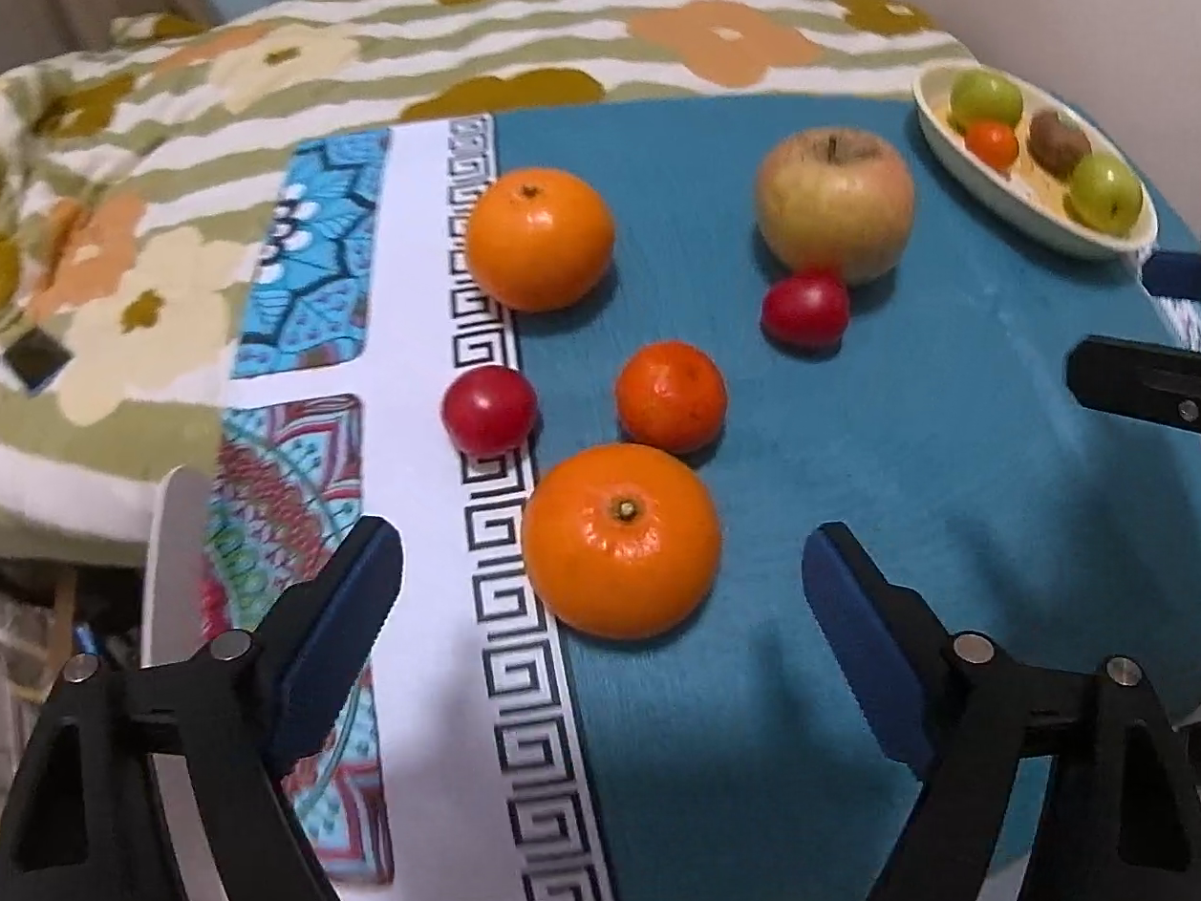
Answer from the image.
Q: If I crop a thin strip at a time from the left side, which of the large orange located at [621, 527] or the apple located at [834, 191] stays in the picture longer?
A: The apple
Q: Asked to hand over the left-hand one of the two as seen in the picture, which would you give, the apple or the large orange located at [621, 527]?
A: The large orange
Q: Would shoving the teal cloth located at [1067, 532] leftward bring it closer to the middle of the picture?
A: Yes
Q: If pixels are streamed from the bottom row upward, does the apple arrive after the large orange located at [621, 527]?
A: Yes
